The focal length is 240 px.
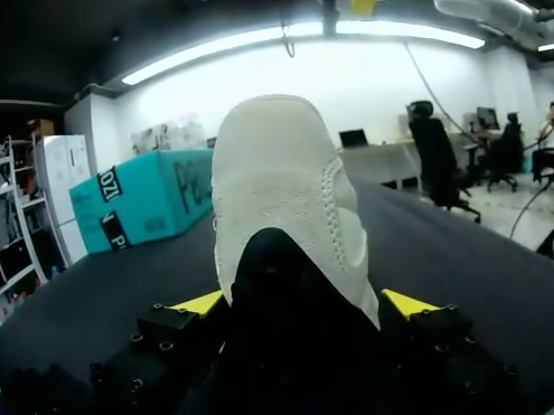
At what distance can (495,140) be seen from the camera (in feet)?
7.391

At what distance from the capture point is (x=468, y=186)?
157.9cm

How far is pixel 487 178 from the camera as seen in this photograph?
2277 millimetres

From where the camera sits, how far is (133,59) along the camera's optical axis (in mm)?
2338

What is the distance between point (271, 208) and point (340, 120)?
3272mm

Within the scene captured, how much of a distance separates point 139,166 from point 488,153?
3835 millimetres

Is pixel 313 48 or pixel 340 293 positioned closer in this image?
pixel 340 293

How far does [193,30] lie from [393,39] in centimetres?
294.6

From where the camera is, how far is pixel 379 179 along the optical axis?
3152 millimetres

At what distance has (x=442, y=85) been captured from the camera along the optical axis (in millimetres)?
2786

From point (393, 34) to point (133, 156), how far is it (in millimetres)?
4437

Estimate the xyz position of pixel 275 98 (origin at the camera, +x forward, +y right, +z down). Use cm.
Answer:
(8.3, -0.1, -4.1)

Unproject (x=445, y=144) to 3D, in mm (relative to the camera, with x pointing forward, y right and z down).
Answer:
(1485, 1328, -511)

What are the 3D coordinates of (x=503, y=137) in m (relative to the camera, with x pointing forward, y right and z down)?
(2.132, 3.236, -1.062)

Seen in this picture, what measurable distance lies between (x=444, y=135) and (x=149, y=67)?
3.528m

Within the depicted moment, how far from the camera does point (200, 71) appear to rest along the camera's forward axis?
9.595 ft

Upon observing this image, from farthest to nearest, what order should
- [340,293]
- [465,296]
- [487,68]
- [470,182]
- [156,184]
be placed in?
[487,68]
[470,182]
[156,184]
[465,296]
[340,293]

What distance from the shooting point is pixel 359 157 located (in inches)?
120.17

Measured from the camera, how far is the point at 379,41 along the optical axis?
8.894 ft

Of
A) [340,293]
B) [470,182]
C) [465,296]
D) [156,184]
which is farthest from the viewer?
[470,182]

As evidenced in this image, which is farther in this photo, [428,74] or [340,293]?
[428,74]

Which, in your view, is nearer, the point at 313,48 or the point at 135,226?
the point at 135,226

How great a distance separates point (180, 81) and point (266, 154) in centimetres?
373.3
